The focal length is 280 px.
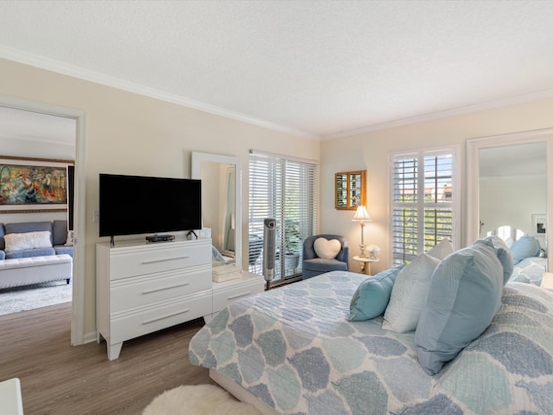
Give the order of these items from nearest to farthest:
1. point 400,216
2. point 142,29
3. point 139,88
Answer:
point 142,29, point 139,88, point 400,216

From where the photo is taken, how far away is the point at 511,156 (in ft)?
10.0

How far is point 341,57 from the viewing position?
2299 millimetres

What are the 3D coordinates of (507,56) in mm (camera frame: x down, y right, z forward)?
(-1213, 1866, 2193)

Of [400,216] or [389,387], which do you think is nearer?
[389,387]

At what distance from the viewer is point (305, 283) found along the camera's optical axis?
2.48 metres

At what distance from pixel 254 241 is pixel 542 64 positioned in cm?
359

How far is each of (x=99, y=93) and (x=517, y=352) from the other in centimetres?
352

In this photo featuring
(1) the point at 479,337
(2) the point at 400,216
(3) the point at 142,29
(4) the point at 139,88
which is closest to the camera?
(1) the point at 479,337

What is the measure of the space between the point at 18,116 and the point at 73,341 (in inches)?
128

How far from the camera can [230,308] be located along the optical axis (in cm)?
202

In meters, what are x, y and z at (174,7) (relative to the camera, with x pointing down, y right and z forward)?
(-1.24, -0.63, 1.79)

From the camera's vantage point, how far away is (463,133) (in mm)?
3392

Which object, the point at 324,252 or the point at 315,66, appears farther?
the point at 324,252

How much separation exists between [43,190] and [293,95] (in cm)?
513

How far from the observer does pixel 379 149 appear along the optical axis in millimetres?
4179

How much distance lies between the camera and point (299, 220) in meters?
4.83

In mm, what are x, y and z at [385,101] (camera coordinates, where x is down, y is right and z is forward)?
(-1231, 1271, 3233)

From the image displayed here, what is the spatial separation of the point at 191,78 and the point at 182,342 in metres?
2.52

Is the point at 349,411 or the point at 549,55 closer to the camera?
the point at 349,411

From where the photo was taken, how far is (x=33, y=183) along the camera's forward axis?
5.36 meters

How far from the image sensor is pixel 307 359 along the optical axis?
147 cm

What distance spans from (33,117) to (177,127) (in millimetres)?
2346
